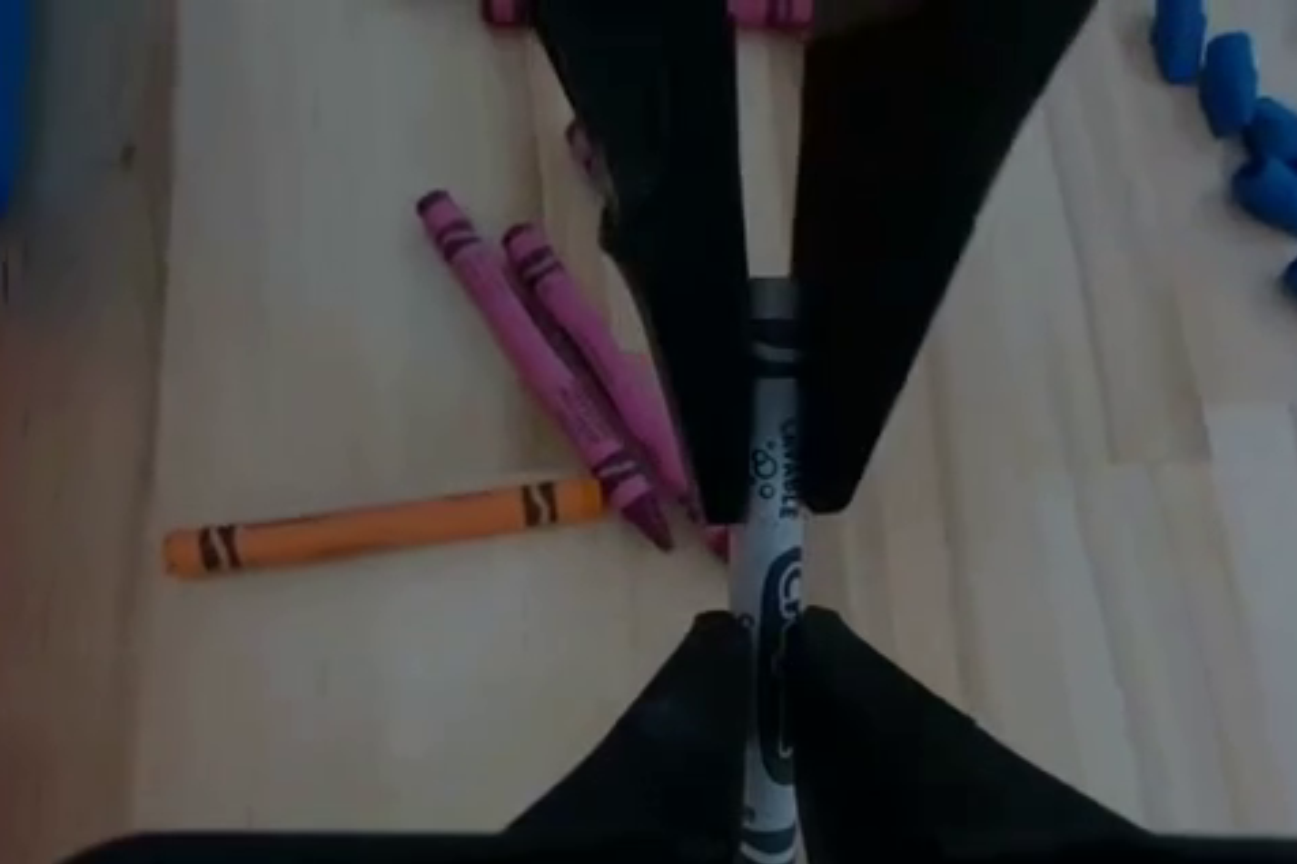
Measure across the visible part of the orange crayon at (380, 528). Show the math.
True size: about 8.6 cm
Endpoints: (164, 557), (604, 499)
Size in the image = sqrt((604 - 164)^2 + (557 - 499)^2) = 444 px
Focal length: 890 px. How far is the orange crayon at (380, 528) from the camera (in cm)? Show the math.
Depth = focal length * true size / size in the image = 890 * 8.6 / 444 = 17.2 cm
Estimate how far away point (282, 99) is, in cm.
20.1
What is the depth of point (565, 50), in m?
0.078
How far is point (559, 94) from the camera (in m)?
0.209
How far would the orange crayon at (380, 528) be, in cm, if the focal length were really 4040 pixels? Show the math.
Depth = focal length * true size / size in the image = 4040 * 8.6 / 444 = 78.3 cm
